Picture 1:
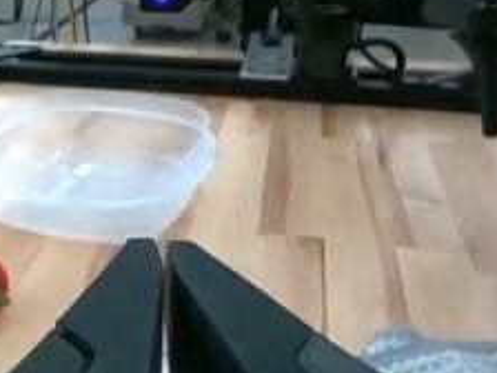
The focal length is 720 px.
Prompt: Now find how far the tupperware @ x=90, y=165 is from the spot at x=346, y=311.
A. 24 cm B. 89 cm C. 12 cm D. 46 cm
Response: A. 24 cm

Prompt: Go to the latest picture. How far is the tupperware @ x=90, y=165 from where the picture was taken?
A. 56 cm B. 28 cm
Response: A. 56 cm

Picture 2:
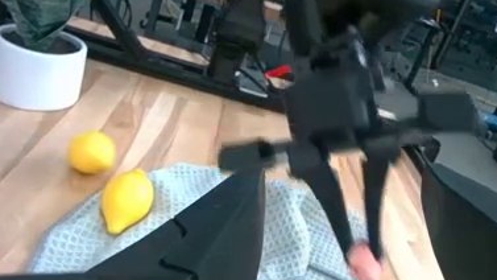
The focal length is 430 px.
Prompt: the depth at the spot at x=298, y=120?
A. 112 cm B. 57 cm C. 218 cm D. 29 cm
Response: D. 29 cm

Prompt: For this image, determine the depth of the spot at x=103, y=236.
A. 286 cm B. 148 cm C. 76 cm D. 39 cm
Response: D. 39 cm

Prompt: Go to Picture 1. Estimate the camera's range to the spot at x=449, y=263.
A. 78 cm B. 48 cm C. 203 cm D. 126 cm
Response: B. 48 cm

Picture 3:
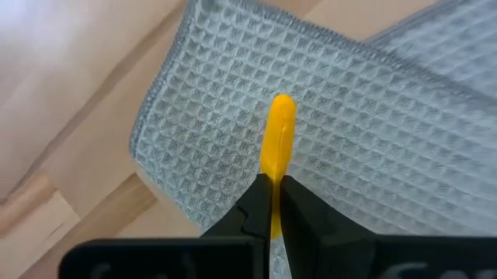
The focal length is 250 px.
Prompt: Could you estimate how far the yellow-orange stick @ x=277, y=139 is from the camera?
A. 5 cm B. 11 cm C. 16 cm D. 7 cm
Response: B. 11 cm

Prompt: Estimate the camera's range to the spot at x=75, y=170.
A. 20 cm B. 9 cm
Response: A. 20 cm

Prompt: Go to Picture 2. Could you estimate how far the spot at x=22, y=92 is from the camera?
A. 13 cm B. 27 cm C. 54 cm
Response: C. 54 cm

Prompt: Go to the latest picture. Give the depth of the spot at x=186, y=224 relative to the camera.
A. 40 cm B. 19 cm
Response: B. 19 cm

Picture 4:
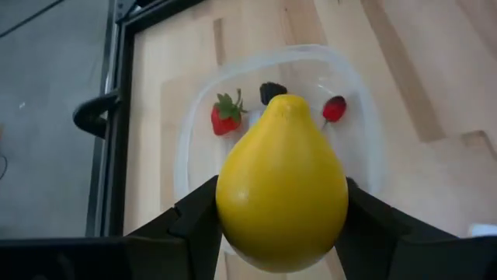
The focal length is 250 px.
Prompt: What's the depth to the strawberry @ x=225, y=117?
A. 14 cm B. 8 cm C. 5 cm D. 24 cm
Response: D. 24 cm

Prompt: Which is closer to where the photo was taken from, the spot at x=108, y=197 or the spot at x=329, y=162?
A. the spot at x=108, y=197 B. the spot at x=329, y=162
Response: B. the spot at x=329, y=162

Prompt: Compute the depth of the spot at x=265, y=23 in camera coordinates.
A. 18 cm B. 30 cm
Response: B. 30 cm

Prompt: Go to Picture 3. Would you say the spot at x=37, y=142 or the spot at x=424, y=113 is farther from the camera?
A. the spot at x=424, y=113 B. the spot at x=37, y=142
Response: B. the spot at x=37, y=142

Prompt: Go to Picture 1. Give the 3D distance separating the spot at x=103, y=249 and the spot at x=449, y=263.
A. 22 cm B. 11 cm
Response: A. 22 cm

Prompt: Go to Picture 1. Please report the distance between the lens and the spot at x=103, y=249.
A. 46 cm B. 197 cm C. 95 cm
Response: A. 46 cm

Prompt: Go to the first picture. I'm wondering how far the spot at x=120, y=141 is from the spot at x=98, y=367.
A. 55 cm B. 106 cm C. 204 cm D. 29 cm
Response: A. 55 cm

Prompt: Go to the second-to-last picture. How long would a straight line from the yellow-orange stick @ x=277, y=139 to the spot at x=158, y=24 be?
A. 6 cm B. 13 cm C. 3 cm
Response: B. 13 cm

